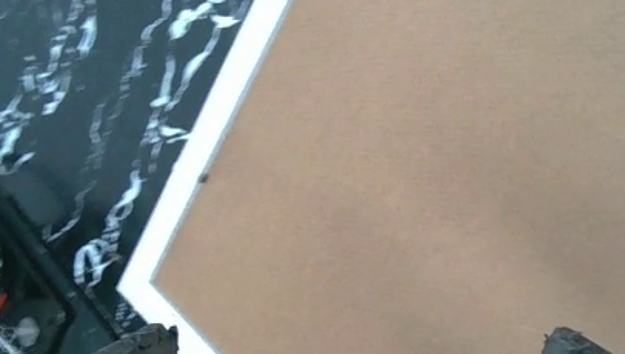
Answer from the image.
- Say the depth of the spot at pixel (550, 79). A rough figure will do.
- roughly 270mm
- Judge whether the spot at pixel (134, 233) lies more than 1000mm away from the camera.
- nope
- How far off is the spot at pixel (510, 46) from whoever took this picture? A rough figure will do.
- roughly 282mm
- i need the depth for the spot at pixel (307, 260)
A rough figure will do.
- roughly 333mm
- is the camera less than 410mm away from the spot at pixel (436, 31)
- yep
- I want to know how far the spot at pixel (196, 180) is from the camera. A rough figure will do.
- roughly 377mm
- Range to the spot at pixel (199, 348)? A rough figure will do.
- roughly 366mm
